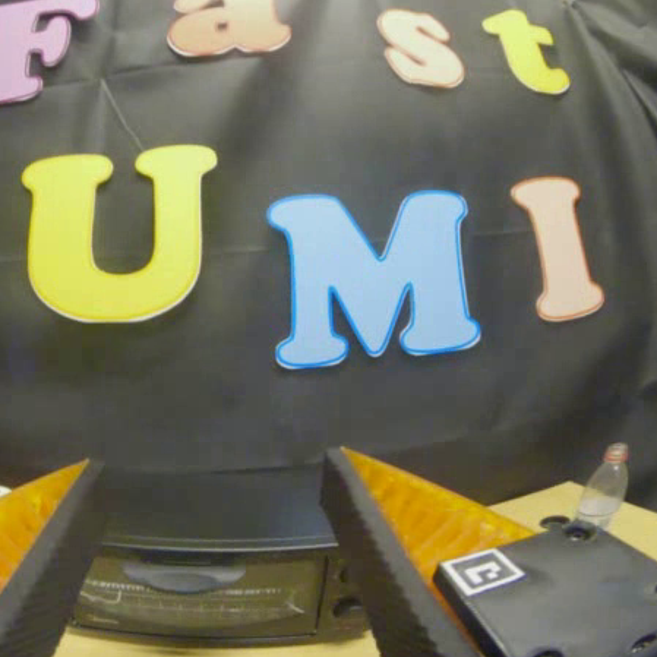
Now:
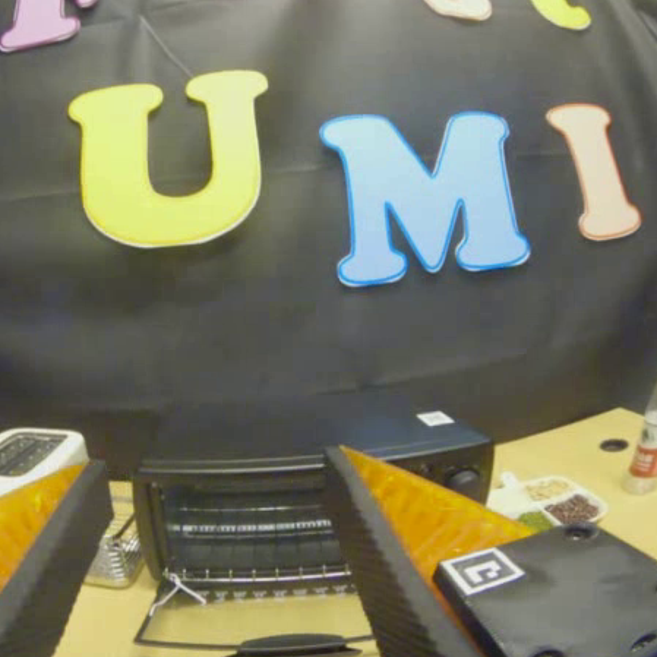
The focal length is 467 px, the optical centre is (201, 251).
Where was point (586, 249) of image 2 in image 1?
[542, 330]
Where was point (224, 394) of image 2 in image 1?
[156, 464]
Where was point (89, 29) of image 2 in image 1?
[52, 90]
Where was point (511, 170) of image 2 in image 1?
[466, 251]
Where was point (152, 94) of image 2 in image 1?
[103, 166]
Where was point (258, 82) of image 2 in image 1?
[207, 158]
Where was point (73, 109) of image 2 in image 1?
[26, 176]
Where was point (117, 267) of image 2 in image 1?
[59, 337]
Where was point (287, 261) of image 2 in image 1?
[226, 341]
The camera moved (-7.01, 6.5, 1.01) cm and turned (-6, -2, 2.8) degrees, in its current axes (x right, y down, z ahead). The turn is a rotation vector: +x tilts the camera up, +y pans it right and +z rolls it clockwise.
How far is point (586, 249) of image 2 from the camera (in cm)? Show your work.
In image 1: (542, 330)
Lens distortion: too large to triangulate
Estimated depth ≈ 68.1 cm
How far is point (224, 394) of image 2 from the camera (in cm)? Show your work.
In image 1: (156, 464)
Lens distortion: too large to triangulate
Estimated depth ≈ 74.0 cm
